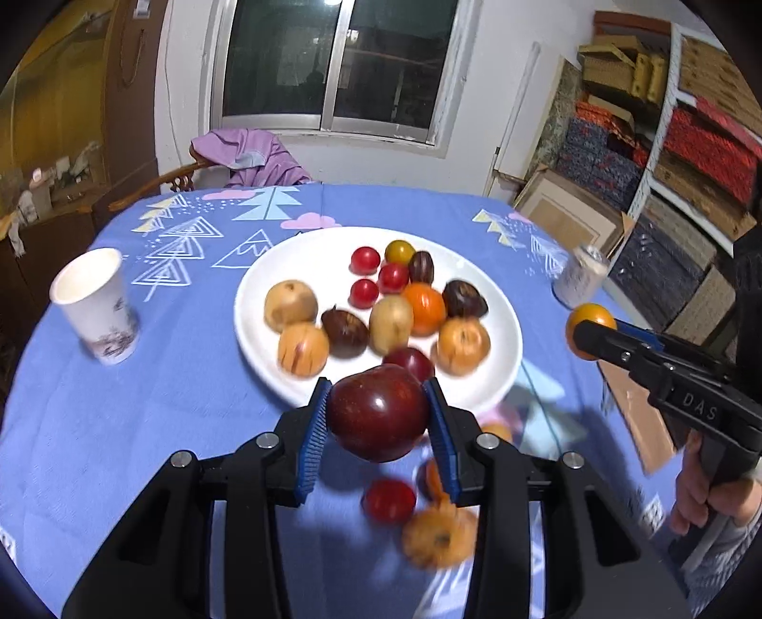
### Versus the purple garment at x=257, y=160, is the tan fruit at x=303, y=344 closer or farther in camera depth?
closer

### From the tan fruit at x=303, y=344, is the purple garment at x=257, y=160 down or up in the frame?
up

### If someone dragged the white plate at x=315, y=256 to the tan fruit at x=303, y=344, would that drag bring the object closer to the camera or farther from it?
closer

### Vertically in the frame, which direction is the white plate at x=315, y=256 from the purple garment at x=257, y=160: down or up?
down

